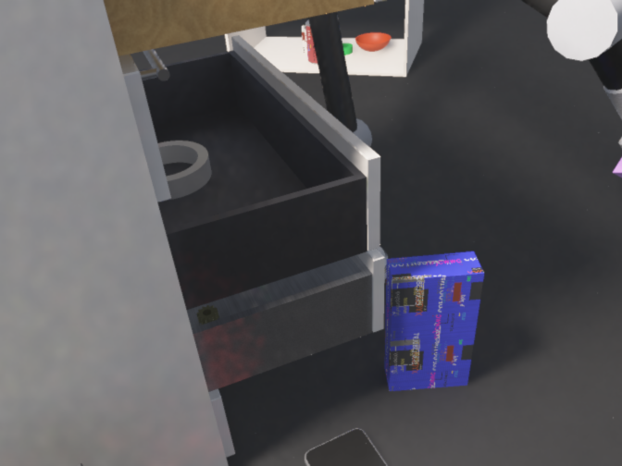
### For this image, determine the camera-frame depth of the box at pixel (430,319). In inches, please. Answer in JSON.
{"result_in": 24.5}

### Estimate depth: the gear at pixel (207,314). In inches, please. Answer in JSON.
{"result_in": 25.2}

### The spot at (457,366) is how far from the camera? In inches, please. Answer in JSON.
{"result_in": 26.4}

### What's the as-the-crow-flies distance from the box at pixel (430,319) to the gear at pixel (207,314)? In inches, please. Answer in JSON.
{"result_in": 9.8}

